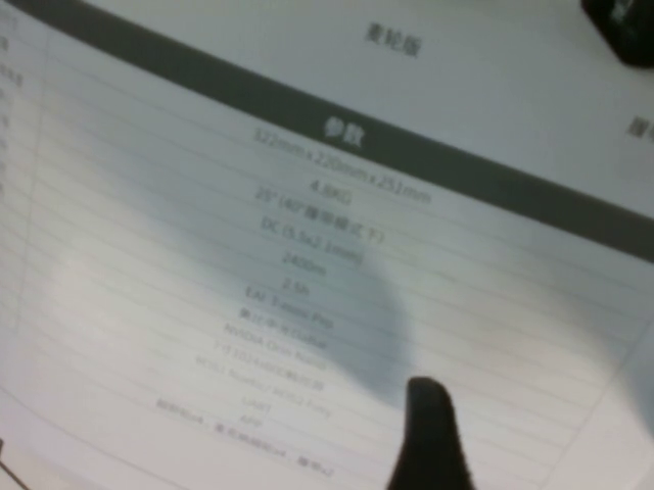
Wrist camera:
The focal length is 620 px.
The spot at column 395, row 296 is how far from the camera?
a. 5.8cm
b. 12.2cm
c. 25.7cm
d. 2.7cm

b. 12.2cm

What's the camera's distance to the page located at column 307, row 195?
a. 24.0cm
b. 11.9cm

b. 11.9cm

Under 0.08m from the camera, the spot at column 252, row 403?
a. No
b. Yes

a. No

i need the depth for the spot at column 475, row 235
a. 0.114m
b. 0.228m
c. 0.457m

a. 0.114m

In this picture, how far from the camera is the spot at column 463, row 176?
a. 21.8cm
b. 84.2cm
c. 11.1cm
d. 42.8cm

c. 11.1cm

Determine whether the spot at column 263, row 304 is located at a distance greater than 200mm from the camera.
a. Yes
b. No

b. No

